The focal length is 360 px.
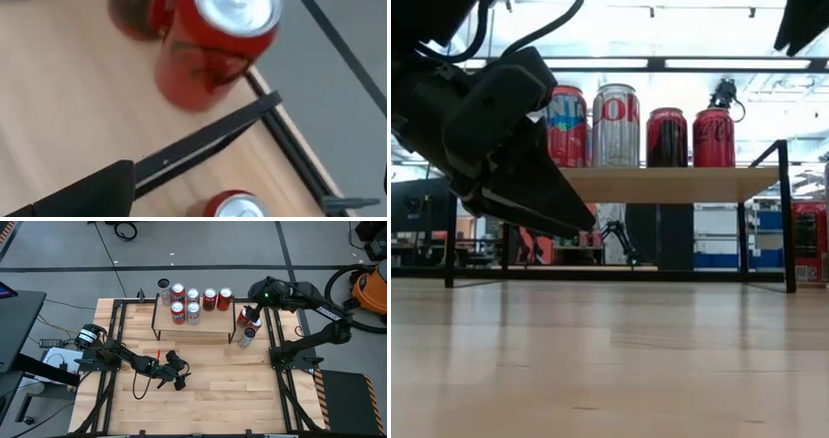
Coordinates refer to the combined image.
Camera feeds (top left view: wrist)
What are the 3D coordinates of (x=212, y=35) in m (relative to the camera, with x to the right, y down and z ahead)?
(0.011, -0.041, 0.206)

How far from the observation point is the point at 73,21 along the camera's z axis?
12.47 inches

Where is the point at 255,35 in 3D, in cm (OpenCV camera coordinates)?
(3.6, -4.1, 20.4)

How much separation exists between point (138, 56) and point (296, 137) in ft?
0.84

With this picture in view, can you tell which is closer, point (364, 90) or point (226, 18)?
point (226, 18)

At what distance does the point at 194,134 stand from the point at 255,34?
0.327ft

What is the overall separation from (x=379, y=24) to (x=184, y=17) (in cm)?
179.0

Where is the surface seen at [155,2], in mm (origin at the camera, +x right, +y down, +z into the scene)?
(-26, -76, 263)

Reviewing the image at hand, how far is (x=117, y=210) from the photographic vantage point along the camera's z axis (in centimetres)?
9.5

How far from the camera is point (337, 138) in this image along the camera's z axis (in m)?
1.44

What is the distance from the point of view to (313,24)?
5.238 feet

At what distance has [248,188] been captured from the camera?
1.489 feet

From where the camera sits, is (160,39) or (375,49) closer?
(160,39)

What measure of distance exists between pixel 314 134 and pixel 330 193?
1014 millimetres

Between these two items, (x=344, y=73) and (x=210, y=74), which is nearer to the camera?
(x=210, y=74)

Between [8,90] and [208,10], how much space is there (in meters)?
0.18

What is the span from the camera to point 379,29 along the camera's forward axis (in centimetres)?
169.0

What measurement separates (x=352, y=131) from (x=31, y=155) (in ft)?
4.71

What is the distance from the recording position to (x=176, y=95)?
29.0cm

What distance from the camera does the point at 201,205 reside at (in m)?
0.38

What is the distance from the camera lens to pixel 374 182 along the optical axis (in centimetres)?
141.2

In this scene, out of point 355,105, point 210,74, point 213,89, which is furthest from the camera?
point 355,105

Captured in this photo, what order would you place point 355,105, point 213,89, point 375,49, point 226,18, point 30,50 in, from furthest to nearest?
point 375,49 > point 355,105 > point 30,50 > point 213,89 > point 226,18
